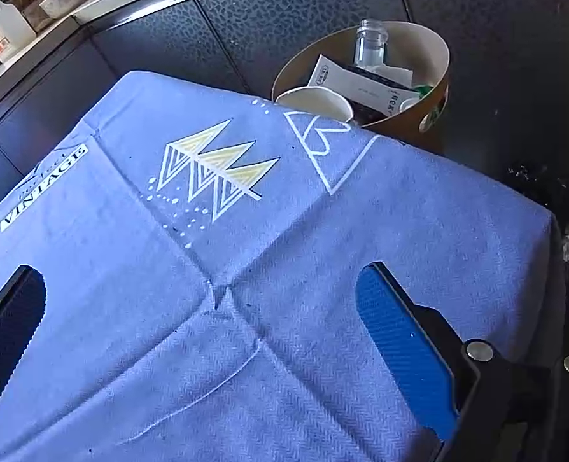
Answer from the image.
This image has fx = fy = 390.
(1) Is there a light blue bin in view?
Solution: No
